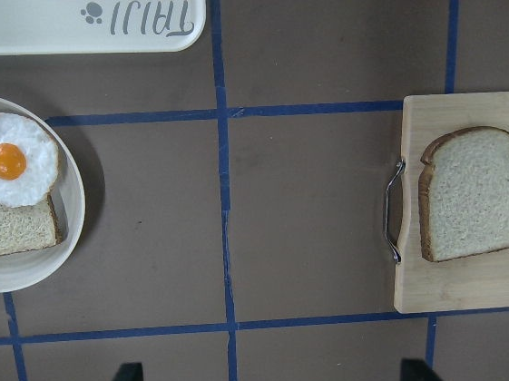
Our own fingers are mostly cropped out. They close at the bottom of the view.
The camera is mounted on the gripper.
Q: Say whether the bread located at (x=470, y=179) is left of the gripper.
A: No
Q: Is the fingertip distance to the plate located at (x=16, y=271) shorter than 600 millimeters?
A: Yes
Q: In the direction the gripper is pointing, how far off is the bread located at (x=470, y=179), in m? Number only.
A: 0.286
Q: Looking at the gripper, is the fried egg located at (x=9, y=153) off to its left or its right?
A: left
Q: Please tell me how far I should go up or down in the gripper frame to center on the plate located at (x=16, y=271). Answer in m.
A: down 0.030
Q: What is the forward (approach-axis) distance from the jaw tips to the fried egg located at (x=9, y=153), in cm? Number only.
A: 25.0
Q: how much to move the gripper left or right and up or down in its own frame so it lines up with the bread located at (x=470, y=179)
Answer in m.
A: right 0.228, up 0.067
